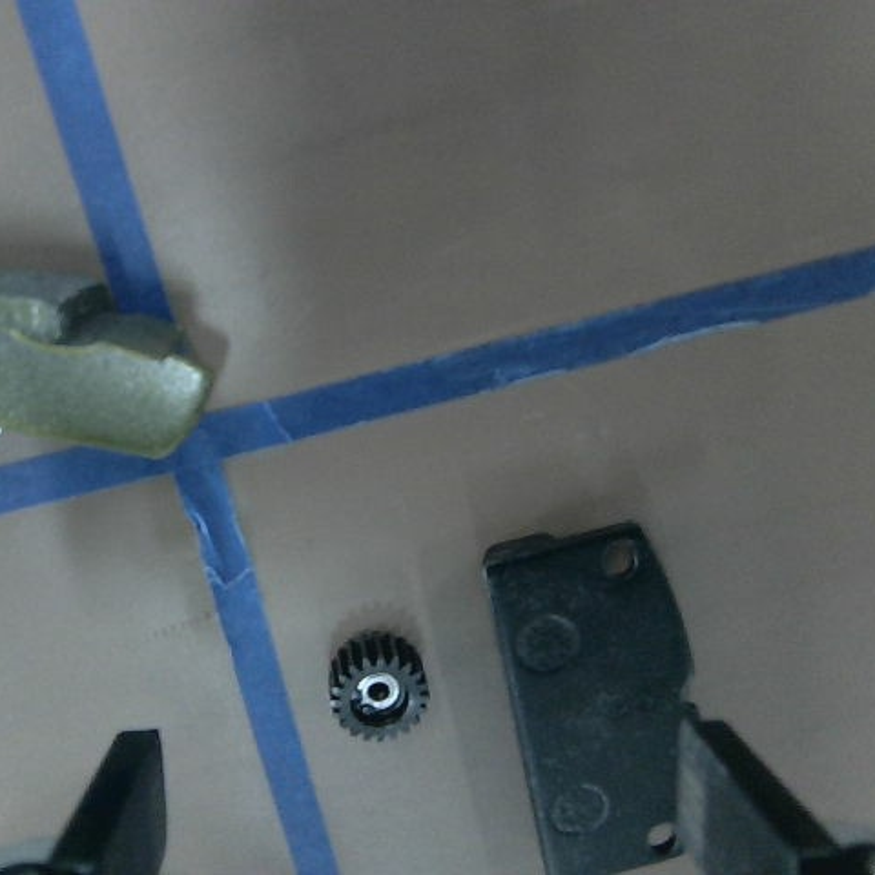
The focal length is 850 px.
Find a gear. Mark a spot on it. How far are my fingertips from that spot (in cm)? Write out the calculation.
Where the fingertips would meet: pixel (415, 744), depth ≈ 16.0 cm
Gear: pixel (378, 691), depth ≈ 18.8 cm
Ahead = object depth − fingertip depth = 18.8 − 16.0 = 2.8 cm
Right of the fingertips ≈ -0.6 cm
Down from the fingertips ≈ -0.2 cm
Total distance = √(ahead² + right² + down²) = √(2.8² + (-0.6)² + (-0.2)²) = 2.9 cm
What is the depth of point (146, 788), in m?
0.134
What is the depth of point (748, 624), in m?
0.197
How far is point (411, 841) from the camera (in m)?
0.208
